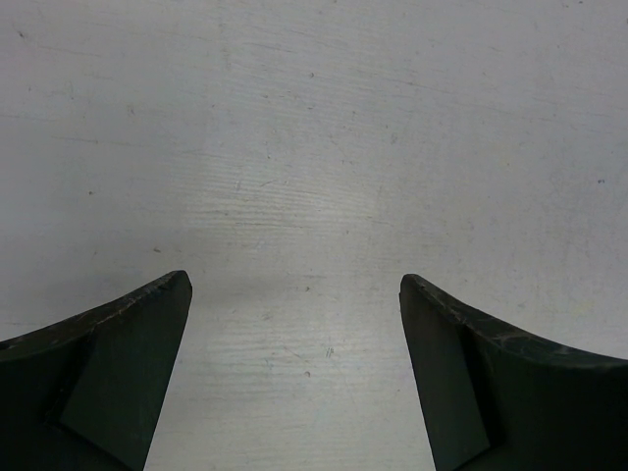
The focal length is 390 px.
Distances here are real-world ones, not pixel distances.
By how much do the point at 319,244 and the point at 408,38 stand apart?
0.519 feet

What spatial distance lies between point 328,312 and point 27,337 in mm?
186

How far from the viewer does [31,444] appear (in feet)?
0.229

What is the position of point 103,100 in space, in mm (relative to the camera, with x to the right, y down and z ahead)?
(-115, -78, 215)

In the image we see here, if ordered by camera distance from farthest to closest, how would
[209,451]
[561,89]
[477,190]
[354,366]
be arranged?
1. [561,89]
2. [477,190]
3. [354,366]
4. [209,451]

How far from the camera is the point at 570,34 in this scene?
1.011 feet

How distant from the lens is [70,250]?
21.1 centimetres

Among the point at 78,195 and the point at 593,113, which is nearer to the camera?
the point at 78,195

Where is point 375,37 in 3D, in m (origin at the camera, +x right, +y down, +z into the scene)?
(0.047, -0.137, 0.261)

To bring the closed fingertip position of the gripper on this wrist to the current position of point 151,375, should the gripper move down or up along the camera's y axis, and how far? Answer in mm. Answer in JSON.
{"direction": "down", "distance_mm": 24}

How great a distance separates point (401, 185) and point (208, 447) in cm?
21.0

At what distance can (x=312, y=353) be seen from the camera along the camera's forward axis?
0.251 metres

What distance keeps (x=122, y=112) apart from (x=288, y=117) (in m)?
0.098

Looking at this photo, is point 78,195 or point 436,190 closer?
point 78,195

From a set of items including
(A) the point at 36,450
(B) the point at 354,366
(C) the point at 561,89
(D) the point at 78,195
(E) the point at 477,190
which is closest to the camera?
(A) the point at 36,450

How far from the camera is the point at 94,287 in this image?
8.46 inches

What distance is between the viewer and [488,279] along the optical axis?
0.288 m

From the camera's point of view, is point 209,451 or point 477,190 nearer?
point 209,451

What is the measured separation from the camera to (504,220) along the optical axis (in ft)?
0.957

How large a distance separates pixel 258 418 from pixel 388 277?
4.90 inches

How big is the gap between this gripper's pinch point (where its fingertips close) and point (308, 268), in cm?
10.0

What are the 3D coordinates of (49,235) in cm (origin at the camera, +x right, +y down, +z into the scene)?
(-14.1, -0.2, 20.9)

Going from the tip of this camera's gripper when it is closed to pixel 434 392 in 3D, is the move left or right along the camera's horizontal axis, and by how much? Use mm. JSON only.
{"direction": "right", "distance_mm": 42}

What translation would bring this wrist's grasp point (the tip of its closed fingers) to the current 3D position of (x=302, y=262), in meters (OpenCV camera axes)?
(0.003, -0.002, 0.099)

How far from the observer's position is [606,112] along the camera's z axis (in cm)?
31.9

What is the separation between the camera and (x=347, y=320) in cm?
25.7

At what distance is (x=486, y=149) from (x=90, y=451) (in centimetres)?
29.5
